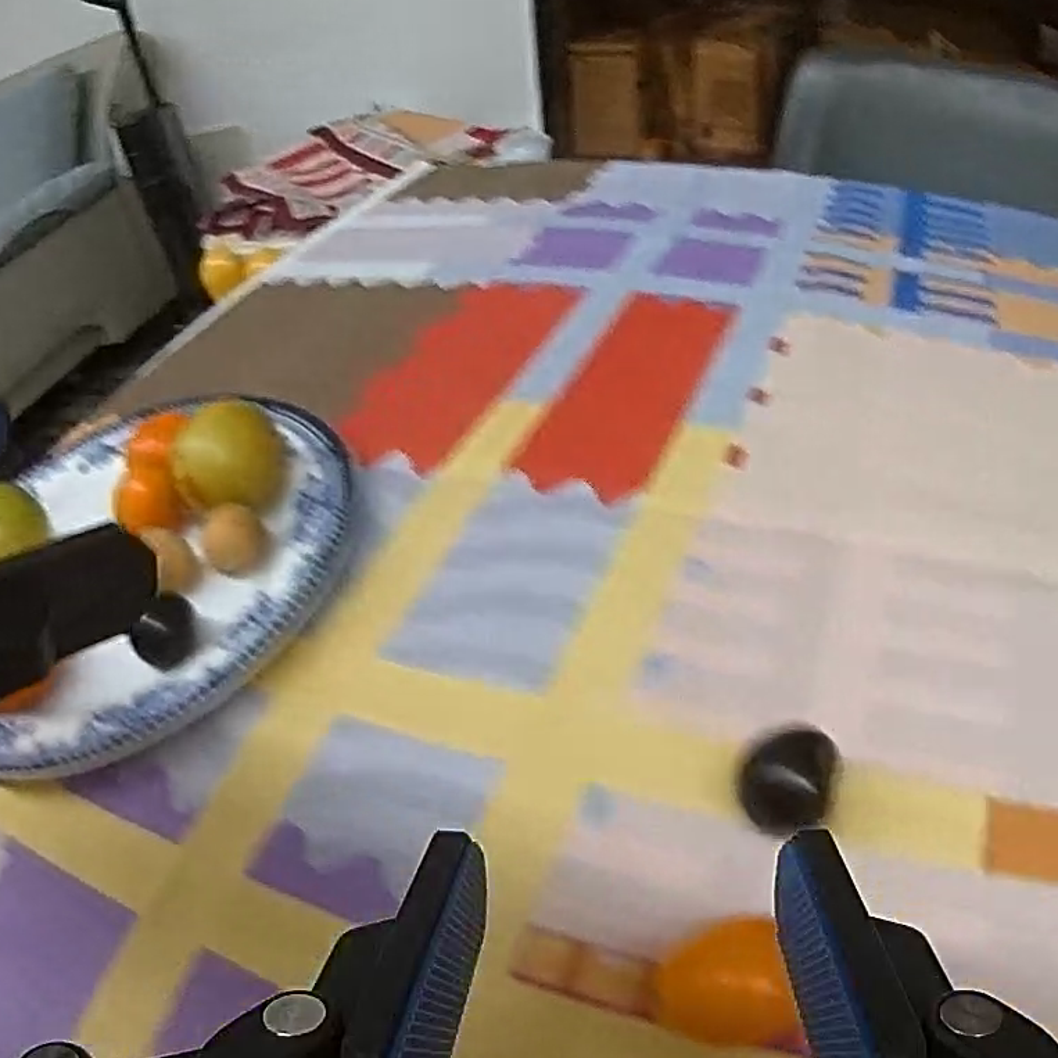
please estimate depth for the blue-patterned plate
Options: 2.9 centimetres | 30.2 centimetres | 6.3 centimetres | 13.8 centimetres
30.2 centimetres
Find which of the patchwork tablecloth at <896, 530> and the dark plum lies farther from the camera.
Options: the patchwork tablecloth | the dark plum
the patchwork tablecloth
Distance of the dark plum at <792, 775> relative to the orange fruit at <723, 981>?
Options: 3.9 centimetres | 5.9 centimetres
5.9 centimetres
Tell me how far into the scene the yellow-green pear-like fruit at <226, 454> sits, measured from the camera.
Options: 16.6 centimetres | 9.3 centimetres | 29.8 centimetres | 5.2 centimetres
29.8 centimetres
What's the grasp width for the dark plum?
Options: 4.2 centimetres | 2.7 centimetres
2.7 centimetres
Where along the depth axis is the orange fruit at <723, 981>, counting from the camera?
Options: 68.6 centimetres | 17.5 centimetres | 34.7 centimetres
17.5 centimetres
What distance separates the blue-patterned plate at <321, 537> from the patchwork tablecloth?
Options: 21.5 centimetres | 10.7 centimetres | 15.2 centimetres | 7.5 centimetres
21.5 centimetres
